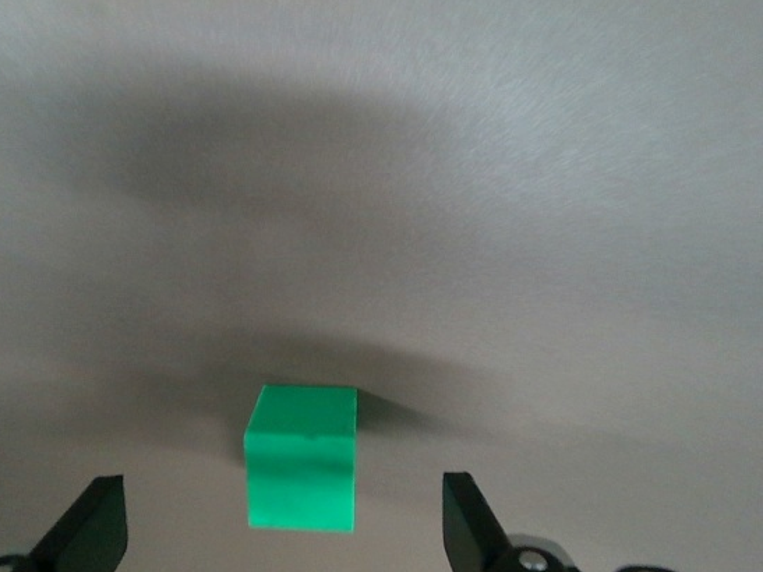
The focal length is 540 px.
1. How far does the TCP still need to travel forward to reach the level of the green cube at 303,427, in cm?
0.6
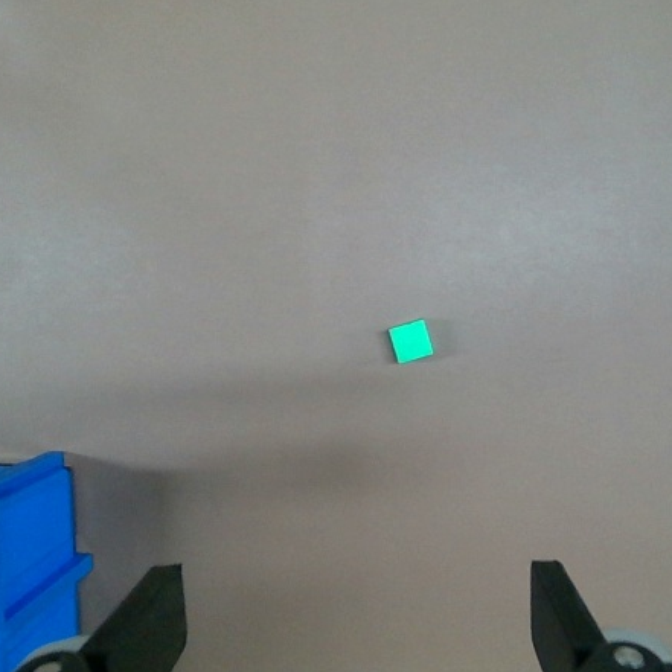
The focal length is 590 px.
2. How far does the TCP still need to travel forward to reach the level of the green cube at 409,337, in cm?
41.7
